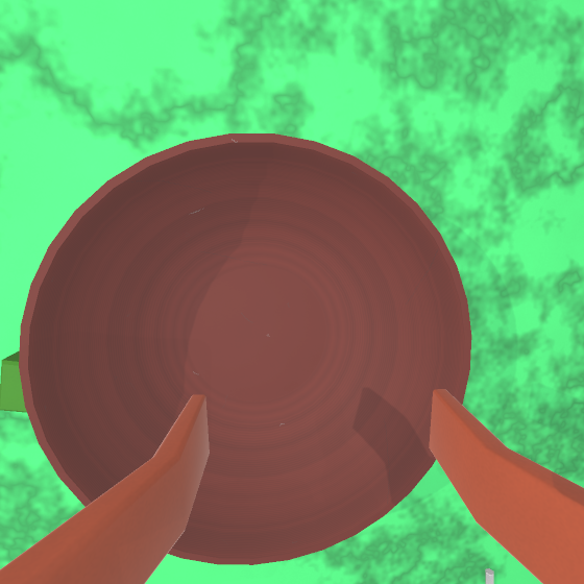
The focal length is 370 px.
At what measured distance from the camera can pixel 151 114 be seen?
0.558 ft

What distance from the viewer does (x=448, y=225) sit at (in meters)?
0.197

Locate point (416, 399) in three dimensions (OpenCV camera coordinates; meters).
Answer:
(0.058, 0.050, 0.173)

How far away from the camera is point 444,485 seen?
0.730ft

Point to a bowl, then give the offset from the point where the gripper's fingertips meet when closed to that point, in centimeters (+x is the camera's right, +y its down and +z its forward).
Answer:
[253,326], offset (-2.8, -2.2, 7.4)

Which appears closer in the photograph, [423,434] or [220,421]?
[423,434]

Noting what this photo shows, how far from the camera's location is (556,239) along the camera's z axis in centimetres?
20.6

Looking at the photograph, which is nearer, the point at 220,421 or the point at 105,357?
the point at 105,357

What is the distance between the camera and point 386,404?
182mm

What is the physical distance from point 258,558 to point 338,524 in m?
0.037

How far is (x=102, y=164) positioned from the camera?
17.1 centimetres

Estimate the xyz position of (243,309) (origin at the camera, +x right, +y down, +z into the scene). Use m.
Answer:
(-0.024, 0.009, 0.186)

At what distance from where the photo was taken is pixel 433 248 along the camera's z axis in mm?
147

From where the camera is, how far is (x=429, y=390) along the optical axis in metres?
0.169

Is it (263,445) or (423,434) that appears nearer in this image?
(423,434)

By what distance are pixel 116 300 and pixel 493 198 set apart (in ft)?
0.640

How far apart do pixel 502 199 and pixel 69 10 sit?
0.224m

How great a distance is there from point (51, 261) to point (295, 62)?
0.450ft
